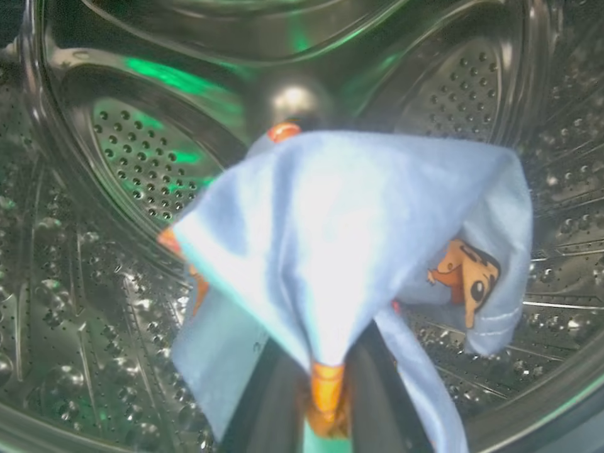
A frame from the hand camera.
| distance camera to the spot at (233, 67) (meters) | 0.306 |
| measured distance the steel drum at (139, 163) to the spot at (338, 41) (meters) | 0.240 |
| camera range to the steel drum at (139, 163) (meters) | 0.351 |
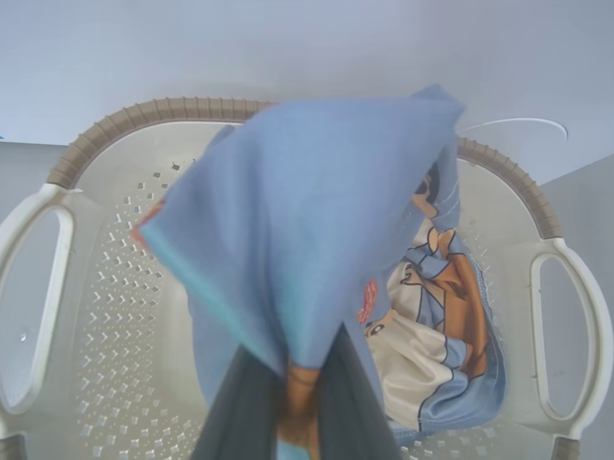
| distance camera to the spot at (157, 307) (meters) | 0.244 |
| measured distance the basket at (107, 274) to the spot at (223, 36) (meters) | 0.152 |
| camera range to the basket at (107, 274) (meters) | 0.191 |
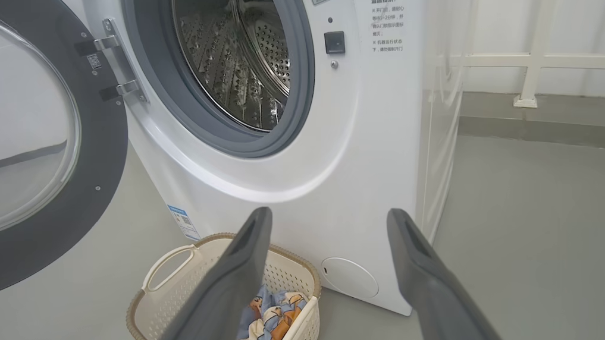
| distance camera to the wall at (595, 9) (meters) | 0.826 |
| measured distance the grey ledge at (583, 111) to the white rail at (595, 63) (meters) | 0.149 |
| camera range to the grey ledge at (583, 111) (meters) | 0.898 |
